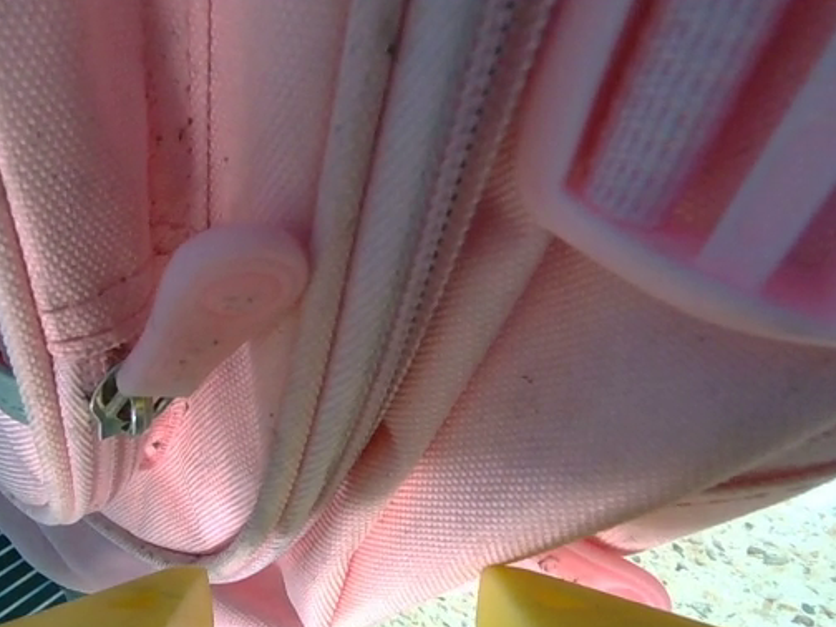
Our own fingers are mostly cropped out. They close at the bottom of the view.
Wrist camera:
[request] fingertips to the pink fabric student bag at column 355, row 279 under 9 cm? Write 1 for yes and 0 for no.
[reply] 1
